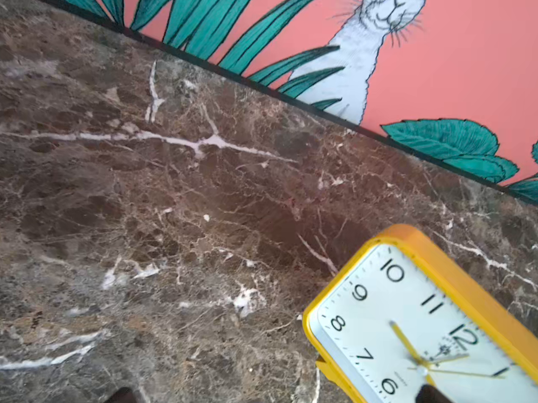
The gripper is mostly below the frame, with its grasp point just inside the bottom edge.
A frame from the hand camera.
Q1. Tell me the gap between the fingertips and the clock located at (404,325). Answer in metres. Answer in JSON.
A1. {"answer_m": 0.111}

